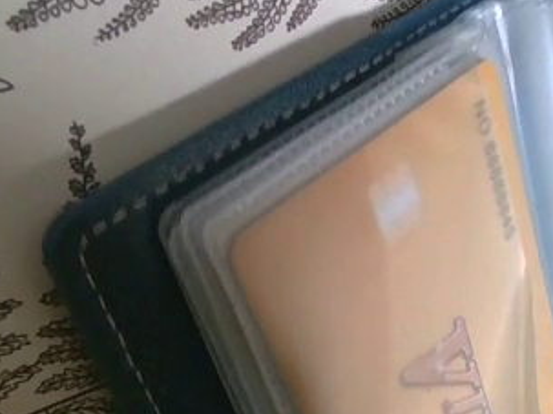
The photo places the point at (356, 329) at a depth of 97 millimetres.
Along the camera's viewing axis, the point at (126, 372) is 87 millimetres out.
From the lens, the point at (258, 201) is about 86 millimetres away.
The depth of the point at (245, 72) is 96 millimetres.
